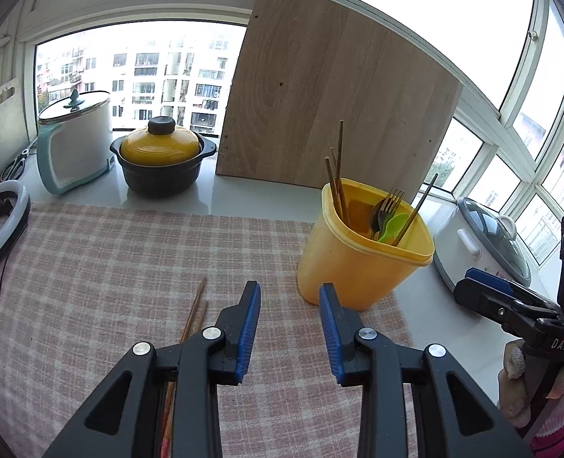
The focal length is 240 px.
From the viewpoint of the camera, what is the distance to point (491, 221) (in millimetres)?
397

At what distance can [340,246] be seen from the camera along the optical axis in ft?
0.732

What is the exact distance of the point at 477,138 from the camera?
2.097 feet

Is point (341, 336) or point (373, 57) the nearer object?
point (341, 336)

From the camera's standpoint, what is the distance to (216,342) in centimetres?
7.3

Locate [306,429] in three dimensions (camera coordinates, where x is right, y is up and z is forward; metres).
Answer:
(0.024, -0.215, 0.184)

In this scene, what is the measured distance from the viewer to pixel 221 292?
0.285m

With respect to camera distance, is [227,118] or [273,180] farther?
[273,180]

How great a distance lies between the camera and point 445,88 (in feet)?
1.335

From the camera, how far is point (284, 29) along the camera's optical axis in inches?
12.07

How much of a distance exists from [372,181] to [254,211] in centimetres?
32.0

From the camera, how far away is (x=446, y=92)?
0.414m

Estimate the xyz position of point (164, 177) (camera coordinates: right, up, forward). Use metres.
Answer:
(-0.186, 0.081, 0.335)

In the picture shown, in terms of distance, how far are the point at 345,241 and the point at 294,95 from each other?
1.055 feet

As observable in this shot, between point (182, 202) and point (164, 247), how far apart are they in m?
0.106

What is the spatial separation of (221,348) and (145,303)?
0.731 feet

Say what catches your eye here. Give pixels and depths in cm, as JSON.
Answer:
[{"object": "green spoon", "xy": [393, 225], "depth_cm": 29.9}, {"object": "checked cloth", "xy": [115, 263], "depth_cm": 25.9}, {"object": "fork", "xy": [389, 206], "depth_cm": 30.2}, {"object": "yellow cup", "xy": [360, 263], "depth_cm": 22.9}]

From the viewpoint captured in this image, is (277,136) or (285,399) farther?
(277,136)
